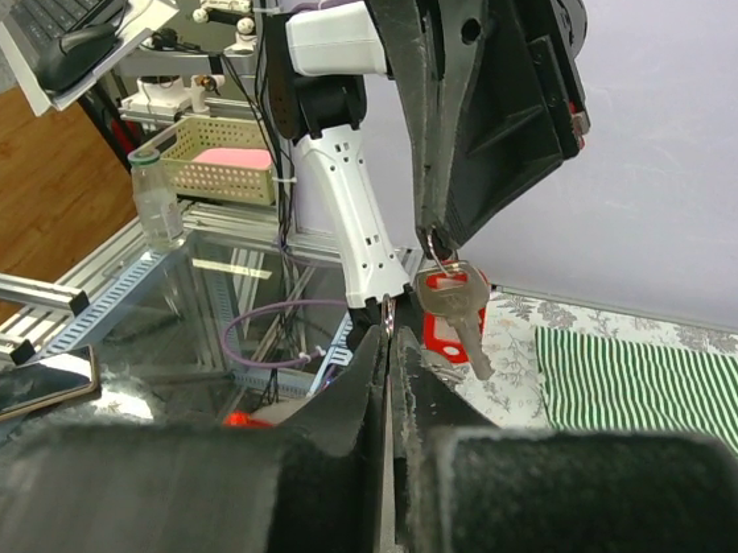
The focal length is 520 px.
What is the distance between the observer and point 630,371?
0.673 metres

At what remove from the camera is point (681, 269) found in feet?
2.560

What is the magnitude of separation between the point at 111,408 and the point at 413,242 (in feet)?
1.694

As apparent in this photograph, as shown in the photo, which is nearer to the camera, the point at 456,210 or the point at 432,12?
the point at 456,210

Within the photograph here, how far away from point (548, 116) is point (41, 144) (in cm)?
229.3

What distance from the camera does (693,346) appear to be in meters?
0.722

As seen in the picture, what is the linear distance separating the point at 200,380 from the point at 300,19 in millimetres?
450

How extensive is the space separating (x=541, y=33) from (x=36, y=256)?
226.1cm

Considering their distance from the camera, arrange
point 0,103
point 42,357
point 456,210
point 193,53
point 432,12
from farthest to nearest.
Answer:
point 0,103, point 193,53, point 42,357, point 432,12, point 456,210

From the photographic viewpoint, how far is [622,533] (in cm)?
3.0

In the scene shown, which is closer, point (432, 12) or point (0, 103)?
point (432, 12)

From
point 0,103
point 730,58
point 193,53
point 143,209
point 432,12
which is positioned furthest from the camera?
point 0,103

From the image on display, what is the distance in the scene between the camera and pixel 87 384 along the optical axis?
649 millimetres

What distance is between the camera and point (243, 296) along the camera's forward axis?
0.816 meters

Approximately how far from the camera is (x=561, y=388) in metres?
0.651

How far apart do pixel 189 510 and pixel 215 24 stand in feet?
7.130

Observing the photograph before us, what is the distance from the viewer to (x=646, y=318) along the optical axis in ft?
2.537

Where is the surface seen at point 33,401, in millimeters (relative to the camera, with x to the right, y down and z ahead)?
(-396, 148, 626)

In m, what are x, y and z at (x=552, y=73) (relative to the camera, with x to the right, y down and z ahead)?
(0.072, -0.080, 0.197)

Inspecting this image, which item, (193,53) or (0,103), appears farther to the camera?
(0,103)

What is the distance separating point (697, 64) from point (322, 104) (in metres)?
0.473

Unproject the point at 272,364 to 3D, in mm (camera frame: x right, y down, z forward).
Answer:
(-126, 117, 690)

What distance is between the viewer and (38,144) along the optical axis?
79.25 inches
